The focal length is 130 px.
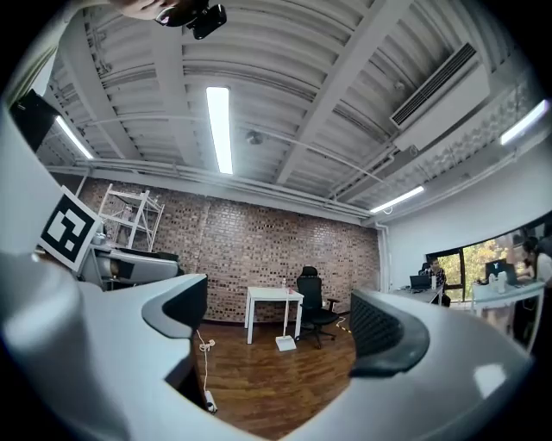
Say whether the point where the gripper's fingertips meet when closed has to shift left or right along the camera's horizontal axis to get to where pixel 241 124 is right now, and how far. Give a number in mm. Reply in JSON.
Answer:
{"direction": "left", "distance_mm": 409}

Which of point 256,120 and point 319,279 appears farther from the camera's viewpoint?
point 319,279

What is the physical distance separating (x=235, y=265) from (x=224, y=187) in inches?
60.36

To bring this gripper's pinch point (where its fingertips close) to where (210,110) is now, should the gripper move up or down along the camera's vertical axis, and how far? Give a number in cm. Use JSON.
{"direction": "up", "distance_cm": 94.6}

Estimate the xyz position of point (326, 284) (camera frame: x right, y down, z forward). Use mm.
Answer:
(1038, 1441, 2486)

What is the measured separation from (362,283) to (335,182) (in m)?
2.635

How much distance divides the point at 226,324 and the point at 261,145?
299.3 centimetres

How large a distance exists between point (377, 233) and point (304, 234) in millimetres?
2673

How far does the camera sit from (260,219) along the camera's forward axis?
99.05 inches

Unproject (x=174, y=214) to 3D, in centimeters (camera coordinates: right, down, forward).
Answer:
(-189.7, -5.6, 202.9)

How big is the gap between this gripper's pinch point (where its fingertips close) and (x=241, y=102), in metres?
1.849

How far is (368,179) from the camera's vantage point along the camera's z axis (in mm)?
2129

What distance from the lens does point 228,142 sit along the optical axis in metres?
1.182

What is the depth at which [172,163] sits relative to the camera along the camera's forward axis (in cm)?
219.1

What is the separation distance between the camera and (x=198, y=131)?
1.575 m

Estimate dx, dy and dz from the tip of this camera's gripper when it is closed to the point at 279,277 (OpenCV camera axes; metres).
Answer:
(0.049, 1.074, 2.167)

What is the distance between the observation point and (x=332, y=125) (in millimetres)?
1406

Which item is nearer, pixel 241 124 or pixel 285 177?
pixel 241 124

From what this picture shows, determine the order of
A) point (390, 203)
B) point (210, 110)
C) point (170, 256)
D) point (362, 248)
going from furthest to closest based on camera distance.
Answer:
point (362, 248)
point (390, 203)
point (170, 256)
point (210, 110)

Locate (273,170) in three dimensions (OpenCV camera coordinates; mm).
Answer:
(-72, -894, 2382)

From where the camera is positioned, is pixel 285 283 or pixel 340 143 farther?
pixel 285 283

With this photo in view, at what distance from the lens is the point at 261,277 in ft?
7.156

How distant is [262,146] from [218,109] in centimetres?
110.4

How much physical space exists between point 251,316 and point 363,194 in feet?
9.580

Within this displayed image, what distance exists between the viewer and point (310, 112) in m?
1.187

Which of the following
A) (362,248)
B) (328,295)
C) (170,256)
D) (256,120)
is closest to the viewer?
(170,256)

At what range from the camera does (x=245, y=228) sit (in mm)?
2371
